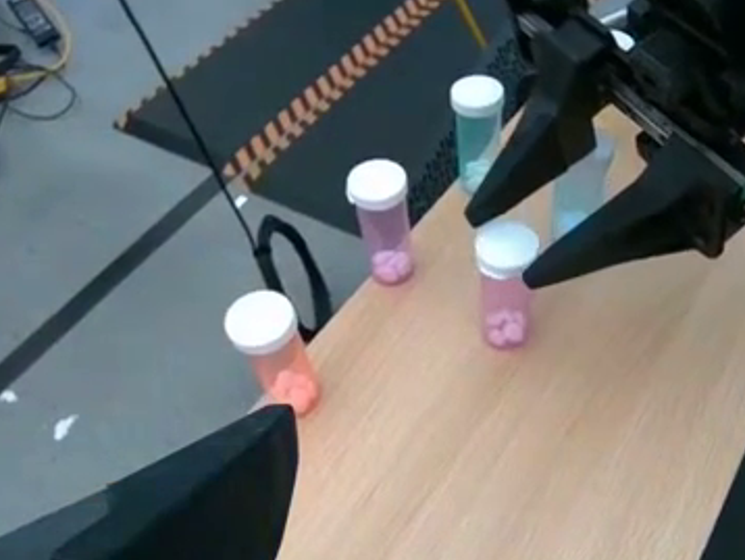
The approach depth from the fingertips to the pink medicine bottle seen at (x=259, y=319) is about fourteen centimetres.
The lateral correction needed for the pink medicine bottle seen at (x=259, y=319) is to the left.
